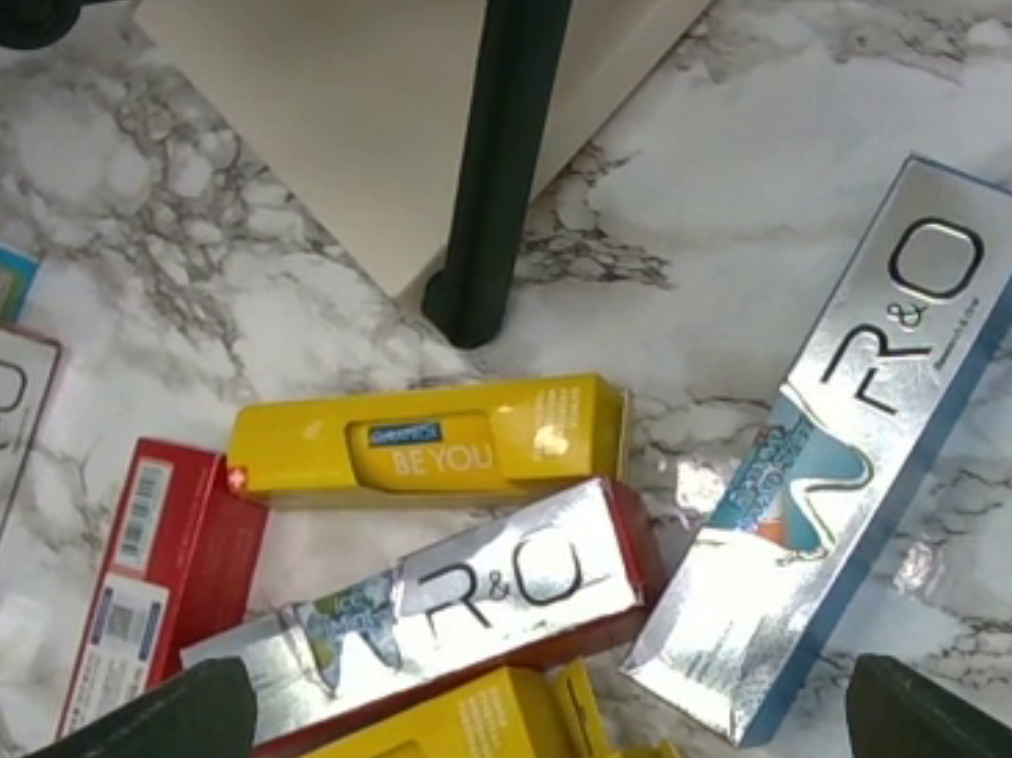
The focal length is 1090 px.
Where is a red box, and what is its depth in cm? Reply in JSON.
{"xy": [178, 562], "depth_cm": 42.9}
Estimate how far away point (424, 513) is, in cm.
43.4
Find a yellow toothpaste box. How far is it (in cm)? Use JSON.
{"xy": [510, 728], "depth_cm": 36.8}
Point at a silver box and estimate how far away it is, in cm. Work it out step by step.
Location: (952, 255)
Opposite edges: (695, 716), (990, 187)
Span in the image = √((990 − 695)² + (716 − 187)²) = 606 px
Physical span ≈ 18.2 cm
Depth = focal length × physical span ÷ span in the image = 1090 × 18.2 ÷ 606 = 32.7 cm
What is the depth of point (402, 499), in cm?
42.0
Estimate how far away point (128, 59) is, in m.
0.546
